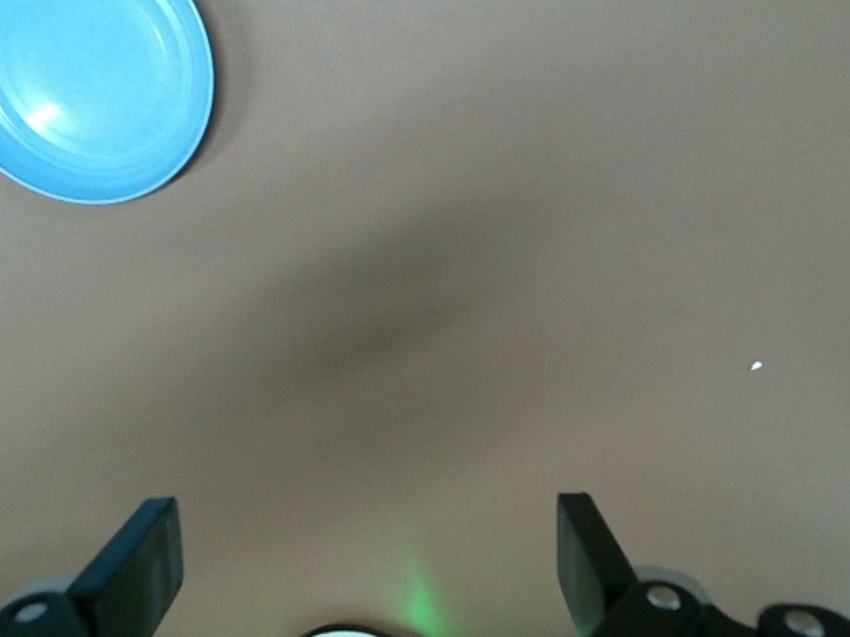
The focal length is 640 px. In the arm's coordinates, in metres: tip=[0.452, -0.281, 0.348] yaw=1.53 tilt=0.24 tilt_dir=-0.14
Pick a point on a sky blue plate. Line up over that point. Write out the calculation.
Sky blue plate: at (68, 56)
Where the gripper would land: (404, 189)
Offset right in the image ≈ -0.238 m
Offset up in the image ≈ 0.101 m
Image right, in the arm's axes = (cos(yaw), sin(yaw)) = (cos(1.53), sin(1.53)) = (0.041, 0.999)
Image up, in the arm's axes = (-sin(yaw), cos(yaw)) = (-0.999, 0.041)
Move = offset right × image right + offset up × image up = -0.238 × (0.041, 0.999) + 0.101 × (-0.999, 0.041) = (-0.111, -0.234) m
Target = tip + move = (0.452, -0.281) + (-0.111, -0.234) = (0.341, -0.515) m
Distance to move = √((-0.111)² + (-0.234)²) = 0.259 m
Already lined up (within 0.02 m)? 0.259 ≥ 0.02, so no
